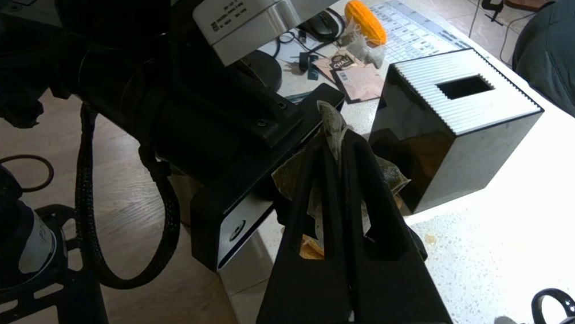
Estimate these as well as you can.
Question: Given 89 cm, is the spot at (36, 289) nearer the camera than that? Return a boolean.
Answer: True

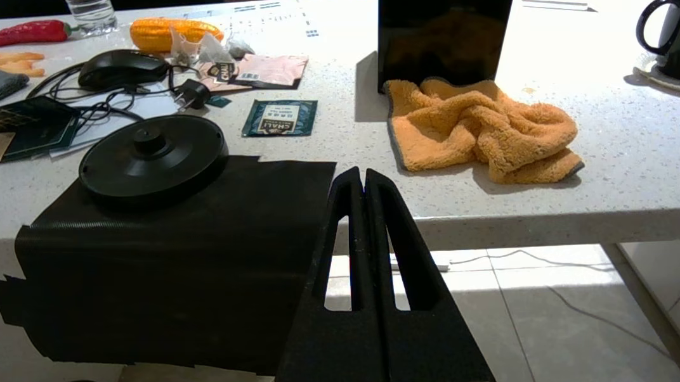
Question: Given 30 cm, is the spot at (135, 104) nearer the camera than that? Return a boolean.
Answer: False

